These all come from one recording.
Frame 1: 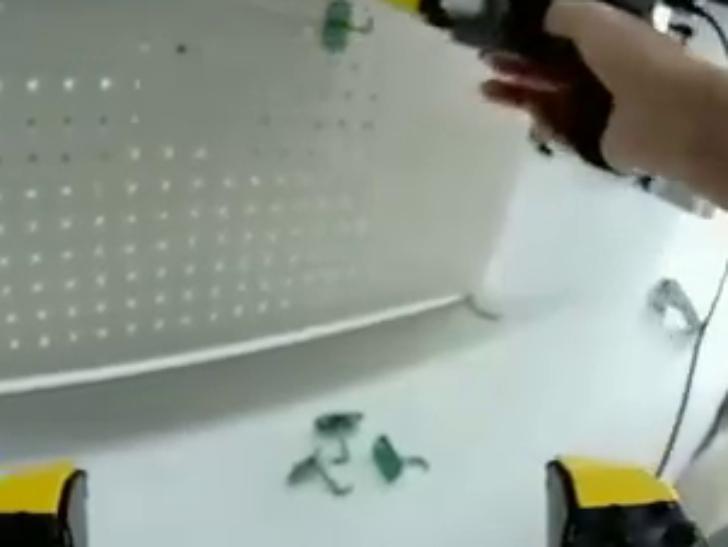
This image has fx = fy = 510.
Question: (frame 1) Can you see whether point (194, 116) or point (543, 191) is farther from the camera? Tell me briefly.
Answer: Point (543, 191), I'd say.

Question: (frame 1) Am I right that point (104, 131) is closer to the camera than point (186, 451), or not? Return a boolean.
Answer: true

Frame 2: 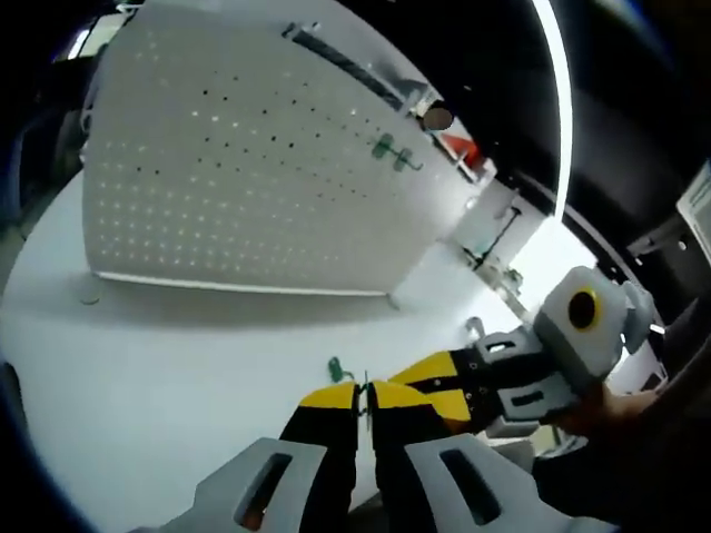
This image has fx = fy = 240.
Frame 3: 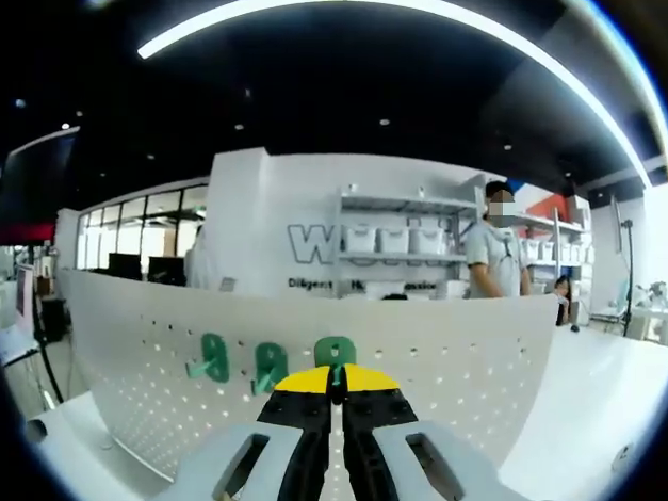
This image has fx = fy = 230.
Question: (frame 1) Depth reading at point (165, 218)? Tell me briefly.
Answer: 375mm, roughly.

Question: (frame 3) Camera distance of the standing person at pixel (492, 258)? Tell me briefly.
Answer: Depth: 1087mm.

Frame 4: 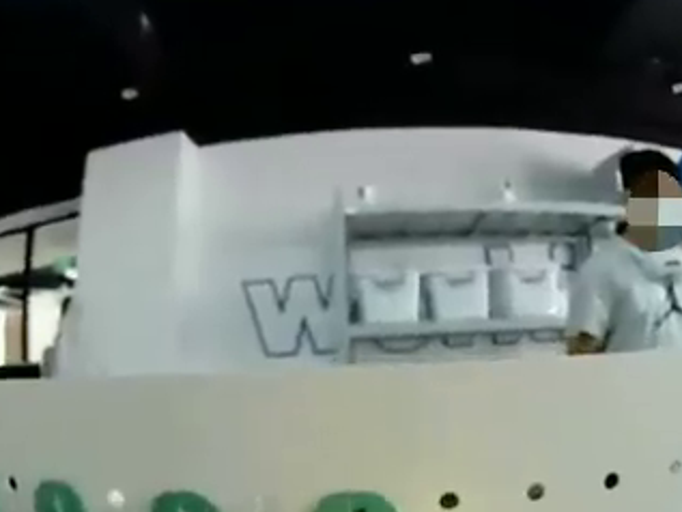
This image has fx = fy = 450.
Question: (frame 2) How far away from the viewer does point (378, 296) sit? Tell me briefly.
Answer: The depth is 634mm.

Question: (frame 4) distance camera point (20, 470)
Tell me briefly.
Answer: I'd say 122mm.

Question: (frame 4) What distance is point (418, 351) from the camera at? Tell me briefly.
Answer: Maybe 2457mm.

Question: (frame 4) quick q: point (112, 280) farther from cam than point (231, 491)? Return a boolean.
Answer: true

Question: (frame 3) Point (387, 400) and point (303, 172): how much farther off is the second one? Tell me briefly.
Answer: Around 2675mm deeper.

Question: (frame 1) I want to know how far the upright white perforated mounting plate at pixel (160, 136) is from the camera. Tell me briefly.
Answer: I'd estimate 340mm.

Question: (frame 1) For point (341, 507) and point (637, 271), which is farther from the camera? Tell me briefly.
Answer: Point (637, 271), I'd say.

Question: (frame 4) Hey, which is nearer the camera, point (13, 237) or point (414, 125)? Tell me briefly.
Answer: That would be point (414, 125).

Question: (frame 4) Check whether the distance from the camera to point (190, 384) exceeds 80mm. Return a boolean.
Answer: true

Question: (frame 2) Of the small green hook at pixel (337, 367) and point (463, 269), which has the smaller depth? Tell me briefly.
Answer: I'd say the small green hook at pixel (337, 367).

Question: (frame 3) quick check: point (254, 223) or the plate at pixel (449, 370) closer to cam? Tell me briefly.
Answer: The plate at pixel (449, 370) sits closer.

